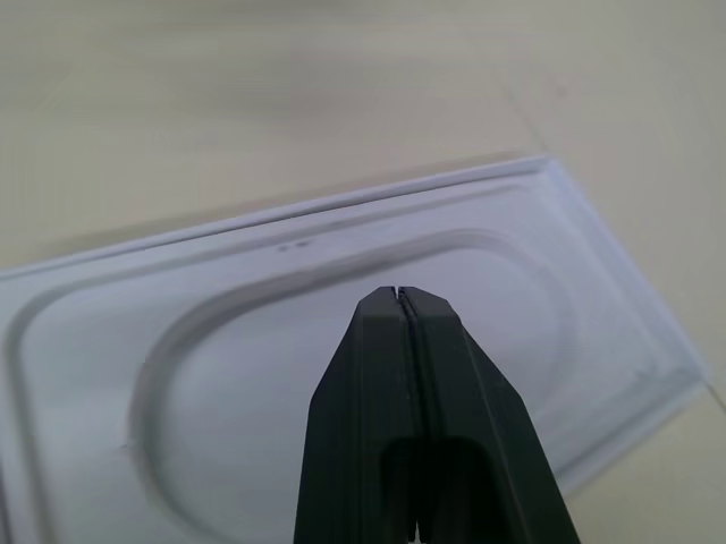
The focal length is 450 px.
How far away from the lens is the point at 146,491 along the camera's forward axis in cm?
9.0

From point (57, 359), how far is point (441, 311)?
84 millimetres

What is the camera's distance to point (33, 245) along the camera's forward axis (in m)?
0.115

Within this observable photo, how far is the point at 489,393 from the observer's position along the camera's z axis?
0.066 metres

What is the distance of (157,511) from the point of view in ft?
0.291

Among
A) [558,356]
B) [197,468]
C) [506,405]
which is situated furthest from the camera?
[558,356]

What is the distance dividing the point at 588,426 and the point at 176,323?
0.113 meters

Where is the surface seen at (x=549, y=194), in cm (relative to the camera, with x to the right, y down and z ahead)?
(7.6, -3.0, 17.5)

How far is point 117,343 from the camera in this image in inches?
4.00

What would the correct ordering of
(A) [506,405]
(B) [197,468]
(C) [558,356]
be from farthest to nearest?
(C) [558,356] > (B) [197,468] > (A) [506,405]

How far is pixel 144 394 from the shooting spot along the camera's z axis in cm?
9.9

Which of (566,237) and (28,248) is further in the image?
(566,237)

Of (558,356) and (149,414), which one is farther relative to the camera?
(558,356)

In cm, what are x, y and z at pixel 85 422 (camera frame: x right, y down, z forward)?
(-5.7, 3.2, 9.3)

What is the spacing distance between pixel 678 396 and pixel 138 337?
0.521 ft

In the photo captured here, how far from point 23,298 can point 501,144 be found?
17.4cm

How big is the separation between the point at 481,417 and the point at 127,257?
0.309 feet

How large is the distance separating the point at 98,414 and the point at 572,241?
0.153m

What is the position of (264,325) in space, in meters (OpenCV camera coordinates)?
(-0.023, 0.014, 0.113)

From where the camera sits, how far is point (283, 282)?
11.9cm

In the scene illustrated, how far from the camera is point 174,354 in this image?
4.11 inches

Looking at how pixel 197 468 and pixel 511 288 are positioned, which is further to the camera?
pixel 511 288

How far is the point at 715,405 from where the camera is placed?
14.4cm
